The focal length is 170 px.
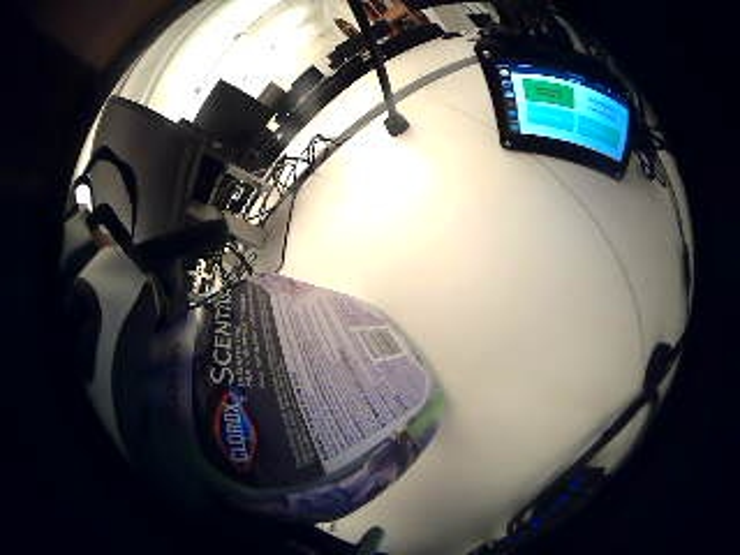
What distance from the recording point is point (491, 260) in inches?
4.48

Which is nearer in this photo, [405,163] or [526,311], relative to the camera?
[526,311]

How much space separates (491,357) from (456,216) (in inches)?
4.50

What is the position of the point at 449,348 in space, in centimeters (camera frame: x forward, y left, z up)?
(11.7, -5.5, -6.0)

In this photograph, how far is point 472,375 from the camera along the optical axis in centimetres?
10.1

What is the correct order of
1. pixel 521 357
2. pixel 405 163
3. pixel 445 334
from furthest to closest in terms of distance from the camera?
pixel 405 163 > pixel 445 334 > pixel 521 357

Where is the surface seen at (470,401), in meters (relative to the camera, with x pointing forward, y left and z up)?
(0.095, -0.069, -0.097)

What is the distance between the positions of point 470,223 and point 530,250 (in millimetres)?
52

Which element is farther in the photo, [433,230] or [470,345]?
[433,230]

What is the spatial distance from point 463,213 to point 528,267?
0.068 m

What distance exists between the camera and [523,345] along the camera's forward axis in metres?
0.085

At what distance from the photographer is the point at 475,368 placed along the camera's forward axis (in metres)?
0.102

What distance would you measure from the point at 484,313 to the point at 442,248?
0.201ft

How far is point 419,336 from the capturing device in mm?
134

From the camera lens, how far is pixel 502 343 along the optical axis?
95 mm

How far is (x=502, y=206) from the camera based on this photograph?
11.4 centimetres

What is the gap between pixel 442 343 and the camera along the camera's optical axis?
0.121m

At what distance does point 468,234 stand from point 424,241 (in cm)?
3.9

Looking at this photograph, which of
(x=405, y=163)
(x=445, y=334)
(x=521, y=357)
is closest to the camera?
(x=521, y=357)

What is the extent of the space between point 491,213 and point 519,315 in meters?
0.080

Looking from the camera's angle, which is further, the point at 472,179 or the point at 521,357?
the point at 472,179

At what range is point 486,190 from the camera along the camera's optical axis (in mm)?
125

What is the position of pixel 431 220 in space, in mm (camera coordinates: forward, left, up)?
(153, -51, 43)
